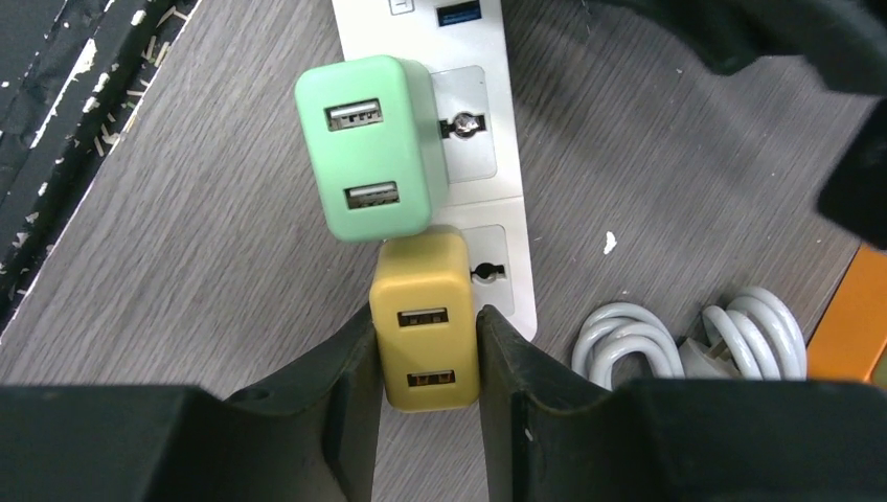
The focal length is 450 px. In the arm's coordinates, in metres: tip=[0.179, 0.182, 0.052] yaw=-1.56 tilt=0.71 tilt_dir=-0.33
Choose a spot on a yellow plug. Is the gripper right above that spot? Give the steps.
Yellow plug: pixel (426, 314)
Where the gripper would land: (428, 311)
Error right in the image ≈ -0.009 m
Error up in the image ≈ 0.010 m
Image right, in the arm's axes = (cos(yaw), sin(yaw)) = (cos(-1.56), sin(-1.56)) = (0.011, -1.000)
Image up, in the arm's axes = (-sin(yaw), cos(yaw)) = (1.000, 0.011)
Move = error right × image right + error up × image up = -0.009 × (0.011, -1.000) + 0.010 × (1.000, 0.011) = (0.010, 0.009) m
New position = tip + move = (0.179, 0.182) + (0.010, 0.009) = (0.189, 0.191) m
Length of the move = √(0.010² + 0.009²) = 0.013 m
Lined up (within 0.02 m)? 0.013 < 0.02, so yes
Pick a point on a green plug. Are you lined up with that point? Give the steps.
Green plug: pixel (366, 146)
Where the gripper would land: (428, 311)
Error right in the image ≈ -0.022 m
Error up in the image ≈ 0.051 m
Image right, in the arm's axes = (cos(yaw), sin(yaw)) = (cos(-1.56), sin(-1.56)) = (0.011, -1.000)
Image up, in the arm's axes = (-sin(yaw), cos(yaw)) = (1.000, 0.011)
Move = error right × image right + error up × image up = -0.022 × (0.011, -1.000) + 0.051 × (1.000, 0.011) = (0.051, 0.023) m
New position = tip + move = (0.179, 0.182) + (0.051, 0.023) = (0.230, 0.205) m
Length of the move = √(0.051² + 0.023²) = 0.056 m
Lined up (within 0.02 m)? 0.056 ≥ 0.02, so no
